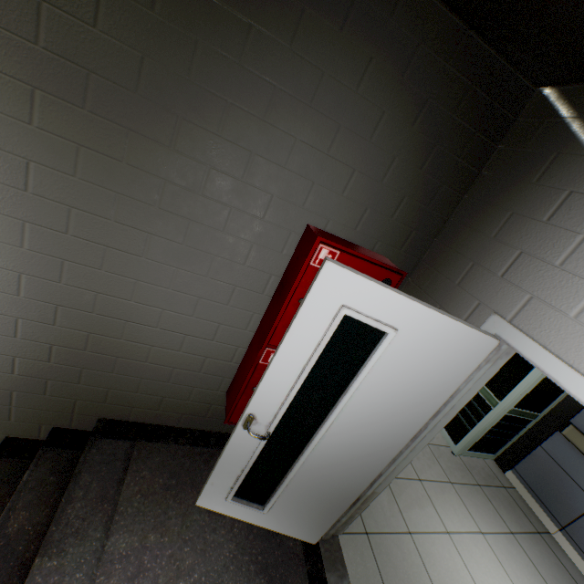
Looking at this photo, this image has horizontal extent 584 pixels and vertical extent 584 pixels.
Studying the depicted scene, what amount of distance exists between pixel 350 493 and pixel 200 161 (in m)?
2.31

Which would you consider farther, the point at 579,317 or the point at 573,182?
the point at 573,182

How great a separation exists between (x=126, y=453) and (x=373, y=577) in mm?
2128

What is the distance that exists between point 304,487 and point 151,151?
2.28 meters

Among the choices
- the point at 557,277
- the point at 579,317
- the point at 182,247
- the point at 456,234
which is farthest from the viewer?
the point at 456,234

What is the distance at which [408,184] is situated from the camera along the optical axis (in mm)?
1884

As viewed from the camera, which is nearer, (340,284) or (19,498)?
(340,284)

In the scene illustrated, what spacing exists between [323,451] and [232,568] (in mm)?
1019

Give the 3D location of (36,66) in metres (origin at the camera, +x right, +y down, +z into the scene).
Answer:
(-1.14, -1.01, 1.30)

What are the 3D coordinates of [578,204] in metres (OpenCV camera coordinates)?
(1.35, -0.41, 1.37)

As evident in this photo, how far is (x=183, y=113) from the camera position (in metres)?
1.49

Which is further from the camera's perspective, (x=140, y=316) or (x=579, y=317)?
(x=140, y=316)

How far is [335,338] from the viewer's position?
1.54 meters

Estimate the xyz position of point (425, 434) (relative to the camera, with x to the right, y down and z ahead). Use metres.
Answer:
(0.84, 0.90, 1.83)

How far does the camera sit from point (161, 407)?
8.03 ft

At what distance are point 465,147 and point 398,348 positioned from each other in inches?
53.3

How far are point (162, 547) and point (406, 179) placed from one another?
2826 mm

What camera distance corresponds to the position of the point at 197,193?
168cm

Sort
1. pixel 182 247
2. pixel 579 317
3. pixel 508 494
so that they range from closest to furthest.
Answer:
pixel 579 317 → pixel 182 247 → pixel 508 494

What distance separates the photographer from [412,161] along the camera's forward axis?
1.81 meters

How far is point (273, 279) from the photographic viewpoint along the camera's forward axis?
2045mm

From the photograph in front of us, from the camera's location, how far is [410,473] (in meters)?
3.32

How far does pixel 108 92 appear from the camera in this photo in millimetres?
1392
